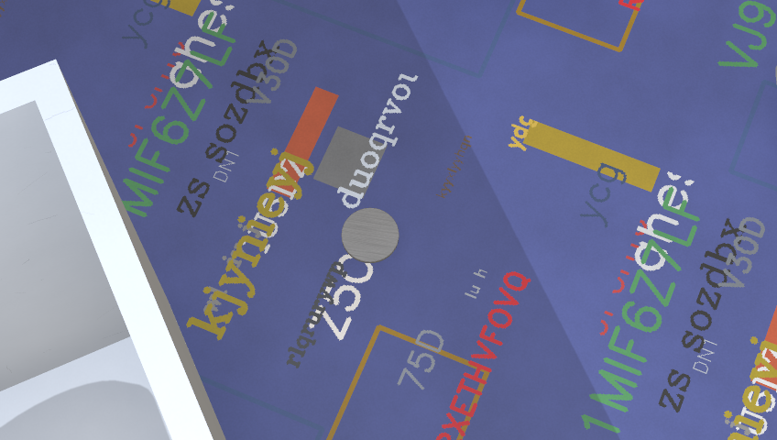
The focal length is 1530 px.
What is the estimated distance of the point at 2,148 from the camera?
43.1cm

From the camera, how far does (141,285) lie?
0.40 metres

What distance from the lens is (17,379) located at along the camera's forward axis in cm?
60.6

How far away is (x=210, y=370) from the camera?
2.017ft

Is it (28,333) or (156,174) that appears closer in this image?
(28,333)

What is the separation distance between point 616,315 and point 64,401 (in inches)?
8.83

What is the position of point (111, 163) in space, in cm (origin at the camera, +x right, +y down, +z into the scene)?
(-11.7, -2.4, 64.6)

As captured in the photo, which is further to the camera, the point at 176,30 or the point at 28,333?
the point at 176,30

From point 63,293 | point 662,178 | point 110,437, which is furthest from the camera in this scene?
point 662,178

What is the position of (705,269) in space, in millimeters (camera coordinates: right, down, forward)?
(130, 21, 629)

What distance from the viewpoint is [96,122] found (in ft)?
2.14

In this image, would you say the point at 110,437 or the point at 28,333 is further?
the point at 110,437

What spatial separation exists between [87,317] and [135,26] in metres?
0.15

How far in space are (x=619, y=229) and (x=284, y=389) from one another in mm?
154

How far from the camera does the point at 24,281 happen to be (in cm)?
52.2

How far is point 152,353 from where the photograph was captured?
0.39 meters

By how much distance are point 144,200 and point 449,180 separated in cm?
12.8

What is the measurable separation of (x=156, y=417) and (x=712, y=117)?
0.869 feet

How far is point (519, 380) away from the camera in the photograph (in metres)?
0.61

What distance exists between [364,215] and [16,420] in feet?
0.53

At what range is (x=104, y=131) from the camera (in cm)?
65.1

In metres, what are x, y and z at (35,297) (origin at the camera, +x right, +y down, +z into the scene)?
(-0.124, 0.027, 0.538)

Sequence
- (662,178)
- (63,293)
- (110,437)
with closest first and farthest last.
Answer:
(63,293), (110,437), (662,178)
